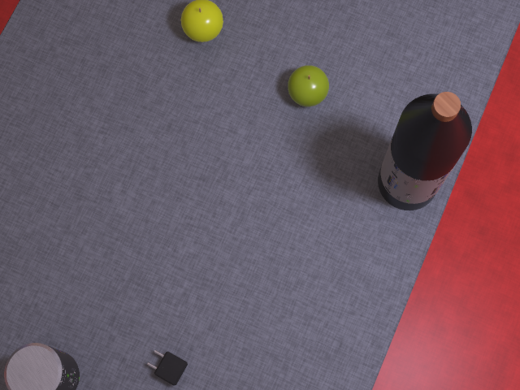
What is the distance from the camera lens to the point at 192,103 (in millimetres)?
1318

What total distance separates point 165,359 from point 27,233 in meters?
0.28

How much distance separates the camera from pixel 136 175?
1290 mm

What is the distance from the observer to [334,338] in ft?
4.01

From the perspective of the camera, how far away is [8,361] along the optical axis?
43.88 inches

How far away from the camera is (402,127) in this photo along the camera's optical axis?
3.439 feet

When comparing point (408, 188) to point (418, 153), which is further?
point (408, 188)

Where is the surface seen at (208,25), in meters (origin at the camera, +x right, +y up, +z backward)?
(-0.076, 0.250, -1.295)

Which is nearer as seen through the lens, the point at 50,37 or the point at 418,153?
the point at 418,153

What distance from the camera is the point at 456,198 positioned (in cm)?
198.7

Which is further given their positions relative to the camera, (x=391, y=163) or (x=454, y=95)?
(x=391, y=163)

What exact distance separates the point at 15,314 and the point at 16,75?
0.36 meters

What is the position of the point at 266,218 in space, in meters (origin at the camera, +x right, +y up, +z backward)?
(0.009, -0.035, -1.269)

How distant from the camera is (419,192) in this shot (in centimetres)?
117.4

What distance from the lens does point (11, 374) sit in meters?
1.11

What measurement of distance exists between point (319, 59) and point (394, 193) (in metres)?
0.25

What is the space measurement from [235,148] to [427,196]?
29.2 cm
